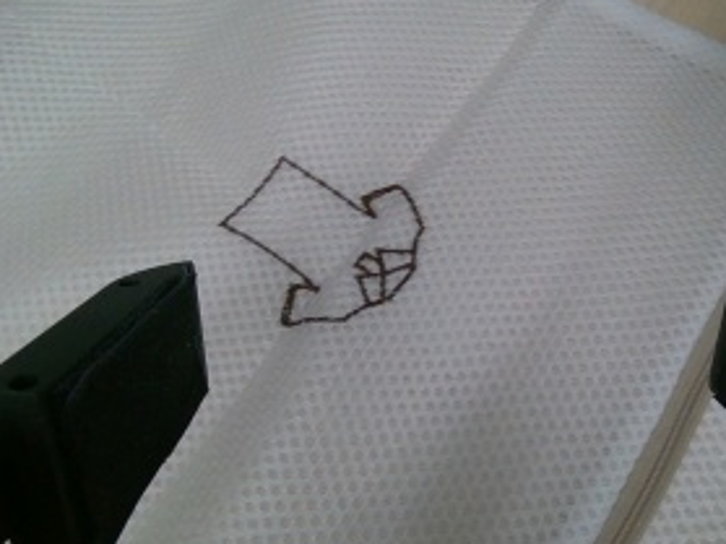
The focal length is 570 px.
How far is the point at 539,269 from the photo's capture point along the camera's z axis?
184 mm

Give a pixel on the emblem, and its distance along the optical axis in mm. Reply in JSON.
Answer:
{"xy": [331, 253], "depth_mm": 195}

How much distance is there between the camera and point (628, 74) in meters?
0.212

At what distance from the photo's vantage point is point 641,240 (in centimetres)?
18.4

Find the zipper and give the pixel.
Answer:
(701, 404)

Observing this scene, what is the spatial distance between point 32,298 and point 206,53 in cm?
11.5

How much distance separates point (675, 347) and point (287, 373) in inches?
4.83

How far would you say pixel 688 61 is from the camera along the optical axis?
0.212m

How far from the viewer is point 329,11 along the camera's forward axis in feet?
0.785

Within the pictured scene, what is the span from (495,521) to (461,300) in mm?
68

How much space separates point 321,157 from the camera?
0.692 ft

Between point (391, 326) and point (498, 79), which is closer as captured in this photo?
point (391, 326)

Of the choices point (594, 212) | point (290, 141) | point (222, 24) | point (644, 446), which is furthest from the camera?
point (222, 24)

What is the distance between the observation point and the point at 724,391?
8.6 cm

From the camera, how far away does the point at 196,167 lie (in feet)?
0.709

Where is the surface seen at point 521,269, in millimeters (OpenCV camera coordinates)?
(53, -1, 184)

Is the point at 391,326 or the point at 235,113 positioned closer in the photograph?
the point at 391,326

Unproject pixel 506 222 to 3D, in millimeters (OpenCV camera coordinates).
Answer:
(50, -17, 192)

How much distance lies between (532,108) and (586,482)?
0.134 m
